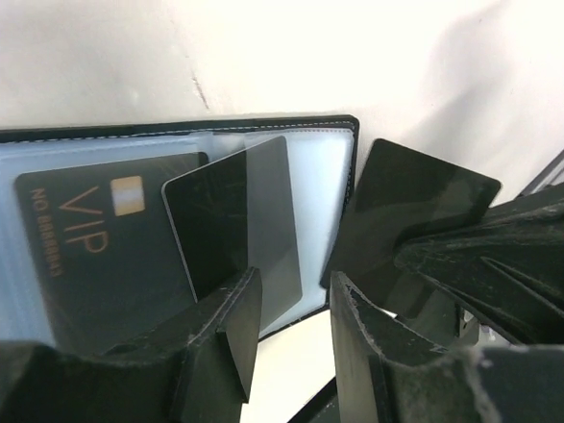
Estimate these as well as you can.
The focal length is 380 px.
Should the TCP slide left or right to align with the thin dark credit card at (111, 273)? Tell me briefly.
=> Left, no doubt.
